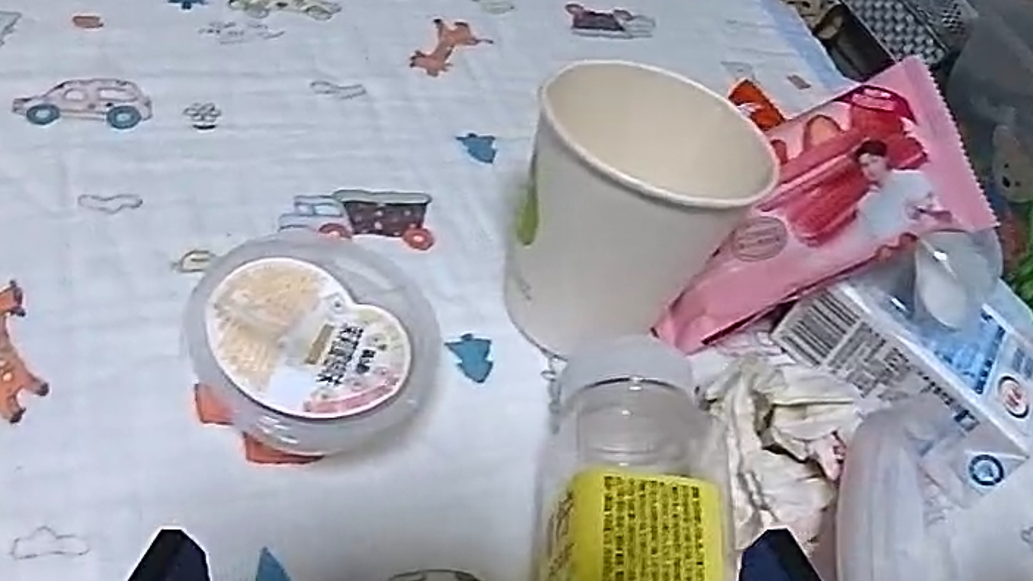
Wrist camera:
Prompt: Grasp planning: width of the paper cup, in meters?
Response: To fit around the paper cup, the fingers should spread 0.063 m.

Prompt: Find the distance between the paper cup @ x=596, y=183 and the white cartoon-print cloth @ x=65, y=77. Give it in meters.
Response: The real-world distance between the paper cup @ x=596, y=183 and the white cartoon-print cloth @ x=65, y=77 is approximately 0.220 m.

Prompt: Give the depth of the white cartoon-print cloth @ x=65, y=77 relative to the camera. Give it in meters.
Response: From the look of it, the white cartoon-print cloth @ x=65, y=77 is 0.328 m from the camera.

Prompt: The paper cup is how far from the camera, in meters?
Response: Looking through the camera, the paper cup is about 0.244 m away.

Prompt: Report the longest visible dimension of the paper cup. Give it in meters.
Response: Physically, the paper cup is about 0.098 m in length.

